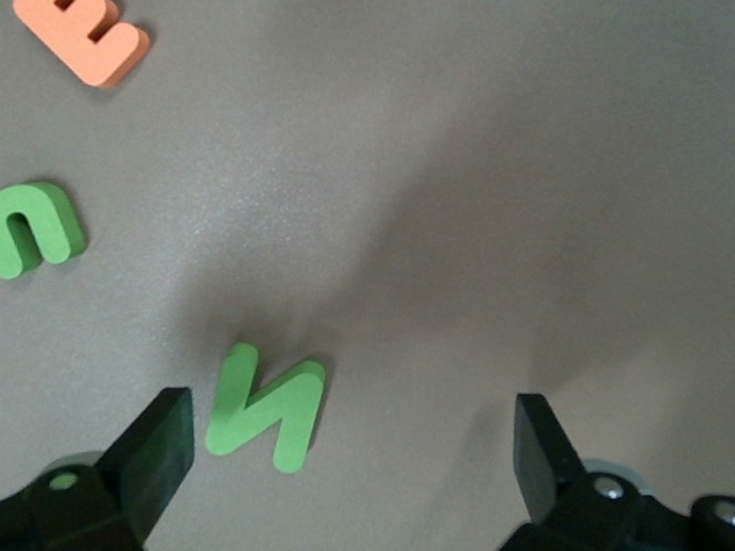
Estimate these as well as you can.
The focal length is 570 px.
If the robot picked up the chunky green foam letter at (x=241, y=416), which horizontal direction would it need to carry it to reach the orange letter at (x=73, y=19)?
Left
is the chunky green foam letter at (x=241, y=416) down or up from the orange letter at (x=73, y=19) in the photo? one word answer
Down
